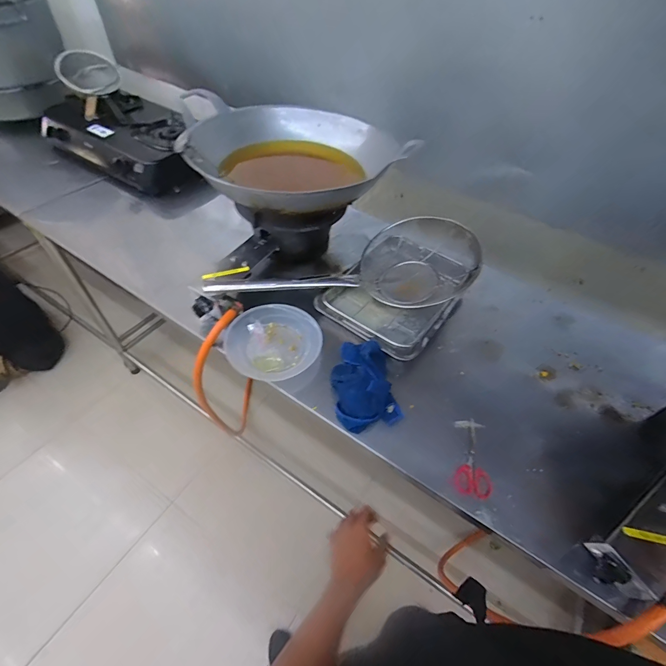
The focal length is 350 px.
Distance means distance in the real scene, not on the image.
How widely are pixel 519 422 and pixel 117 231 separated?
1.447m

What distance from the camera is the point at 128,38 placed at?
165.9 cm

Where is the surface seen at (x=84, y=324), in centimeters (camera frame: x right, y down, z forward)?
(-130.0, -4.5, 184.0)

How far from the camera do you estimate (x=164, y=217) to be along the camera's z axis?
1325 mm

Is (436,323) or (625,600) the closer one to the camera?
(625,600)

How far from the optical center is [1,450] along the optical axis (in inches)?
67.73

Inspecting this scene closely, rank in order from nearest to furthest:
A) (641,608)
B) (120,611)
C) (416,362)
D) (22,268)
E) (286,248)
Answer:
(641,608), (416,362), (286,248), (120,611), (22,268)

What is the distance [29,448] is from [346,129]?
2.116 metres

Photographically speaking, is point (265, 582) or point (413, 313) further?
point (265, 582)

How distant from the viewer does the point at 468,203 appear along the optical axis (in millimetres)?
1261

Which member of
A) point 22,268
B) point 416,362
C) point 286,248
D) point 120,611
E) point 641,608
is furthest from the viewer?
point 22,268

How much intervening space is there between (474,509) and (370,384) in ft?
0.944

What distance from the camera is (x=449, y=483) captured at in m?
0.659

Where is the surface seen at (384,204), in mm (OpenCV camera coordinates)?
(213, -526, 1443)

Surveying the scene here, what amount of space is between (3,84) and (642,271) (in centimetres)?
228.5

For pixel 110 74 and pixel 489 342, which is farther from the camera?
pixel 110 74

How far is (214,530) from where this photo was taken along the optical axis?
1.481 metres

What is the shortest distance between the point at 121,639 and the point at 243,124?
1.816 metres

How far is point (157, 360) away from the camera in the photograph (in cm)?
183.3

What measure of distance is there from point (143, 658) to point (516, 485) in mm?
1547

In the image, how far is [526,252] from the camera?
132.2 cm

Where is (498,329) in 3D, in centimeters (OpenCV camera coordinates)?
(42.6, -1.0, 90.3)

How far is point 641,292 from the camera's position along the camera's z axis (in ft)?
3.816
